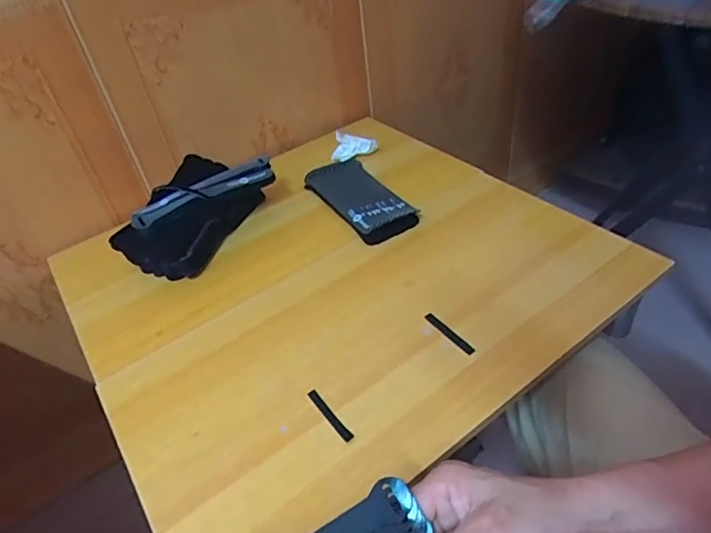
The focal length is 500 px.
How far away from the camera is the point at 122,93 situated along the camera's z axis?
2.302 ft

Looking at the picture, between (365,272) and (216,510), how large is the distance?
0.317 metres

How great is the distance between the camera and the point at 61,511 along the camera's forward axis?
92.3 centimetres

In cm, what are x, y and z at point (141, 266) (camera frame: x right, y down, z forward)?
(-28.4, 0.0, 66.9)

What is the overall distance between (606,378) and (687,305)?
2.715 feet

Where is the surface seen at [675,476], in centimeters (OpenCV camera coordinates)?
(22.2, 14.5, 34.9)

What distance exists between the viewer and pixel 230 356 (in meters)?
0.561

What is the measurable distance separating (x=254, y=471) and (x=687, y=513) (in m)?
0.333

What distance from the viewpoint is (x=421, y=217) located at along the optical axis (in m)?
0.693

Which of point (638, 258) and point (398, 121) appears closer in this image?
point (638, 258)

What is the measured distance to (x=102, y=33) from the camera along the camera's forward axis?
65.2 cm

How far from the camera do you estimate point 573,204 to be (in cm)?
156.5

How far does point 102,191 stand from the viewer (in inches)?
29.52

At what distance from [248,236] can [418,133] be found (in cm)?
73.1

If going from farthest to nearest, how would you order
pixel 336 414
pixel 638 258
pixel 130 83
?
pixel 130 83, pixel 638 258, pixel 336 414

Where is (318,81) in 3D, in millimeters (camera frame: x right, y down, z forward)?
(-66, -330, 901)

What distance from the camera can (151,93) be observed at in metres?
0.728

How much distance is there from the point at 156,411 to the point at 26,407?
491 millimetres

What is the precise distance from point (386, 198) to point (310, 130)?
33.4cm

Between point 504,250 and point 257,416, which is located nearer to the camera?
point 257,416

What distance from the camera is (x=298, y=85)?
2.968 feet

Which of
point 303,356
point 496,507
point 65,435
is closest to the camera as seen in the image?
point 496,507

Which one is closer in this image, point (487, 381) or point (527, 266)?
point (487, 381)
